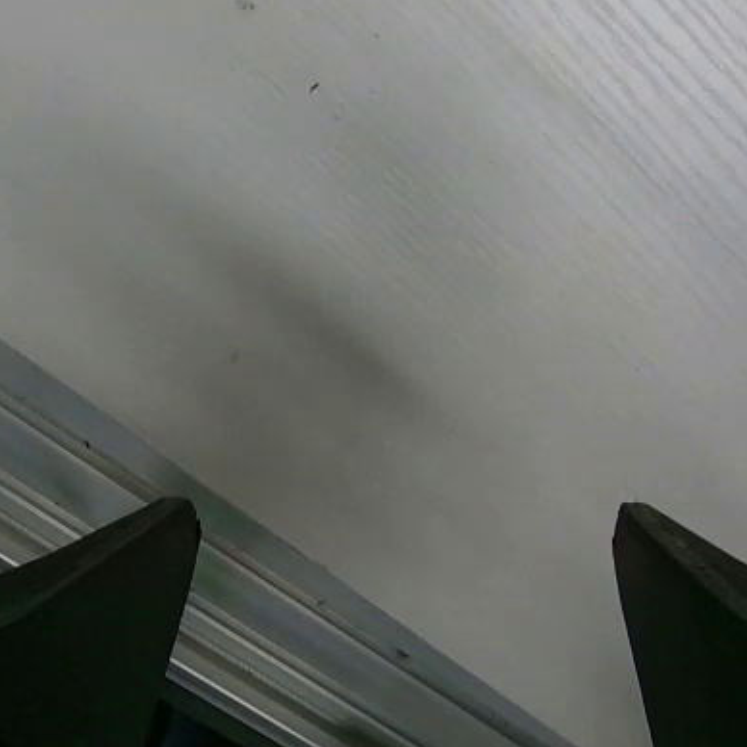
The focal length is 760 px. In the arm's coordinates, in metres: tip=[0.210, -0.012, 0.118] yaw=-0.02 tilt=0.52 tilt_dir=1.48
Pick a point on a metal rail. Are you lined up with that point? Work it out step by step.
Metal rail: pixel (22, 468)
Where the gripper would land: (401, 362)
Error right in the picture ≈ -0.144 m
Error up in the picture ≈ -0.045 m
Picture right, in the arm's axes = (cos(yaw), sin(yaw)) = (cos(-0.02), sin(-0.02)) = (1.000, -0.020)
Picture up, in the arm's axes = (-sin(yaw), cos(yaw)) = (0.020, 1.000)
Move = error right · picture right + error up · picture up = -0.144 · (1.000, -0.020) + (-0.045) · (0.020, 1.000) = (-0.145, -0.042) m
Target = tip + move = (0.210, -0.012) + (-0.145, -0.042) = (0.065, -0.054) m
Length of the move = √((-0.145)² + (-0.042)²) = 0.151 m
Lined up (within 0.02 m)? 0.151 ≥ 0.02, so no
